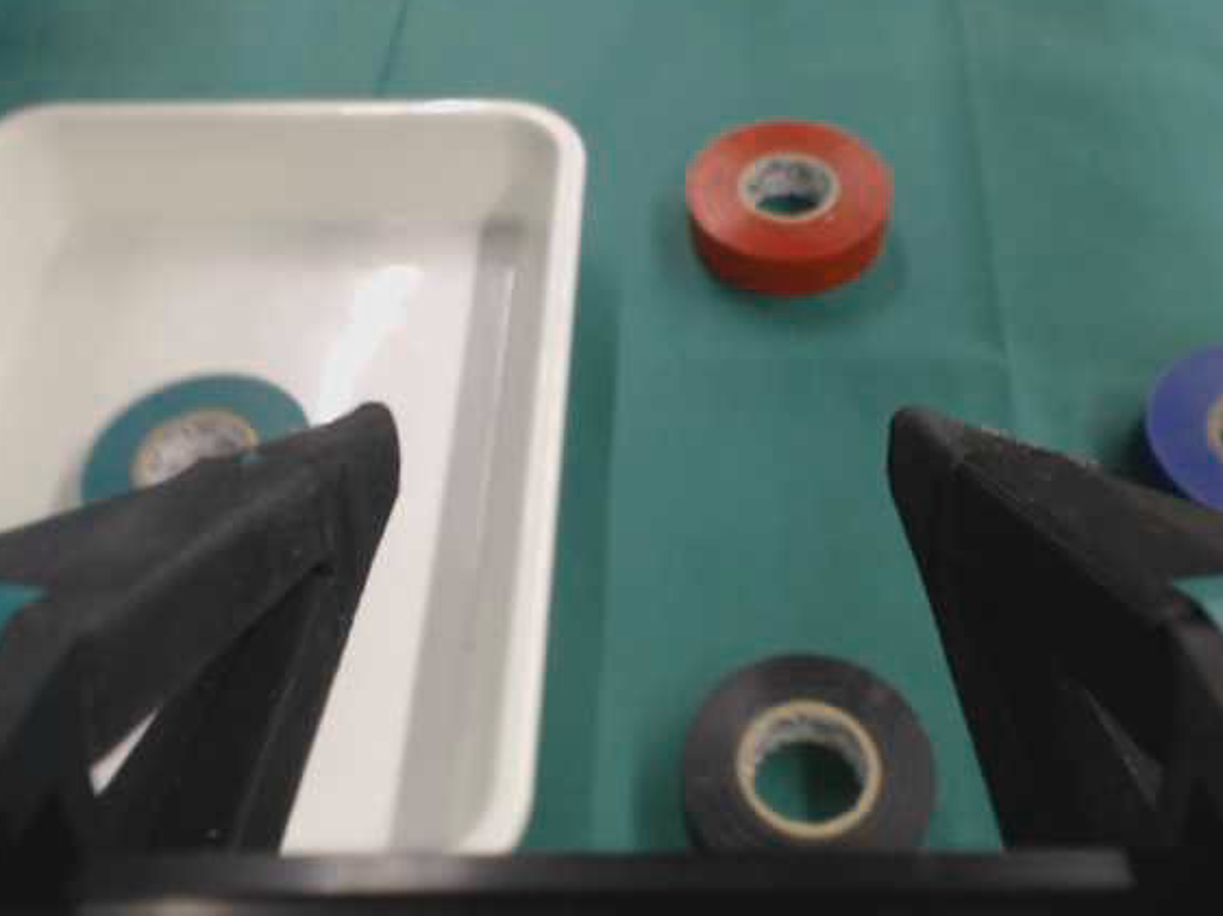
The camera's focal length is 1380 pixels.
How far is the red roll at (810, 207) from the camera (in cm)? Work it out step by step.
Real size ≈ 7.2 cm
Edge pixels: (690, 207), (891, 207)
Size in the image = 891 - 690 = 201 px
Depth = focal length · real size / size in the image = 1380 · 7.2 / 201 = 49.4 cm
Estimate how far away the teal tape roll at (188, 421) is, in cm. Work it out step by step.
Real size ≈ 6.3 cm
Edge pixels: (88, 462), (282, 389)
Size in the image = √((282 - 88)² + (462 - 389)²) = 207 px
Depth = focal length · real size / size in the image = 1380 · 6.3 / 207 = 42.0 cm
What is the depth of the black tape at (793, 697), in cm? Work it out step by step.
Real size ≈ 6.5 cm
Edge pixels: (683, 755), (929, 750)
Size in the image = √((929 - 683)² + (755 - 750)²) = 246 px
Depth = focal length · real size / size in the image = 1380 · 6.5 / 246 = 36.5 cm
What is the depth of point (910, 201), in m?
0.527
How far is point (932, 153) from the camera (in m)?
0.544
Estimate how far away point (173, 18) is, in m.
0.612
